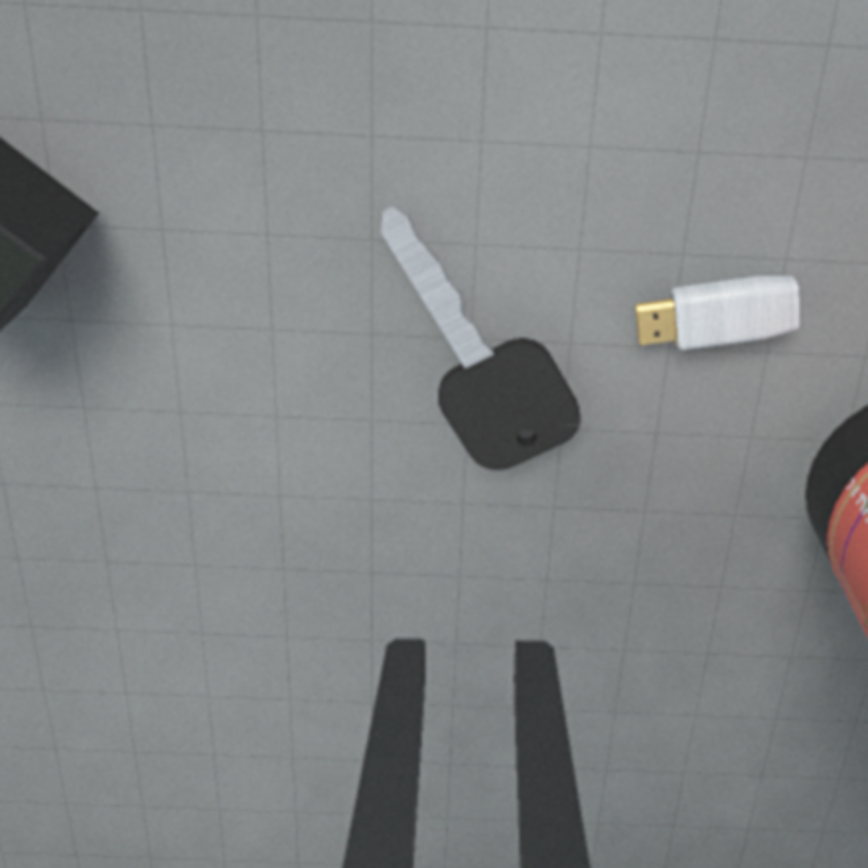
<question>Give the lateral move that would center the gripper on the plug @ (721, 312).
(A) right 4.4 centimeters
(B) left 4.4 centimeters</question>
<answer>(A) right 4.4 centimeters</answer>
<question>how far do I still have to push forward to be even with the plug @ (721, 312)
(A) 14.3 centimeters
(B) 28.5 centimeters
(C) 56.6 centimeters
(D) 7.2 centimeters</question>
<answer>(D) 7.2 centimeters</answer>
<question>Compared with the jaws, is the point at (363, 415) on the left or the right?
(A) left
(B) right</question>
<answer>(A) left</answer>
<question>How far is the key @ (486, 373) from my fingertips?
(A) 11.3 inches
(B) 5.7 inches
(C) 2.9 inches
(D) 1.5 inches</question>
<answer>(C) 2.9 inches</answer>
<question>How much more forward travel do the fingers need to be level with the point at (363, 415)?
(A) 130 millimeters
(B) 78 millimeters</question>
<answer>(B) 78 millimeters</answer>
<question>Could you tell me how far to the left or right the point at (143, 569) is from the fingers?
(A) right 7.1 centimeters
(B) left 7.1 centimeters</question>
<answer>(B) left 7.1 centimeters</answer>
